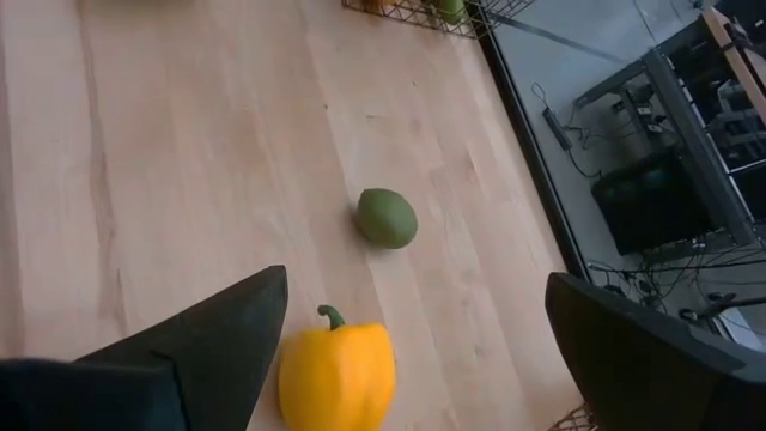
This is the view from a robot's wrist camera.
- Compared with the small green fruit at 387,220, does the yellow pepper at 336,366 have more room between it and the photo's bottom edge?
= no
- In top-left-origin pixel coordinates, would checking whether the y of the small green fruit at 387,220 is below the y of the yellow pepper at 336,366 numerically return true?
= yes
